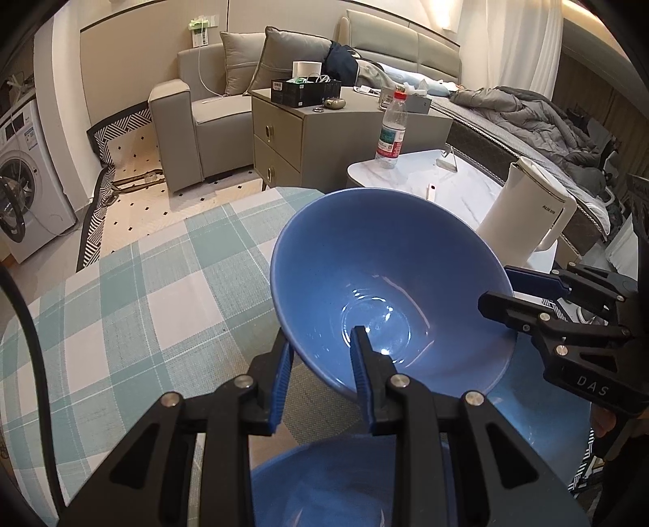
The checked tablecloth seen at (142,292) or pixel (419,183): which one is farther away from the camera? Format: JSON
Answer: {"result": "pixel (419,183)"}
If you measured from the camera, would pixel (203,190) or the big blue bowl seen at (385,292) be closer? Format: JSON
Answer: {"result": "big blue bowl seen at (385,292)"}
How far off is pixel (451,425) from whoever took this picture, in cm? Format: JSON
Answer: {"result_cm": 6.2}
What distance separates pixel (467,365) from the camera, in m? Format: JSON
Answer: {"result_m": 0.141}
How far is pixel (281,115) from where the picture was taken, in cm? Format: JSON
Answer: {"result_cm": 61.7}
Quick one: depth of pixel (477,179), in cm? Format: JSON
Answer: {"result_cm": 71.8}
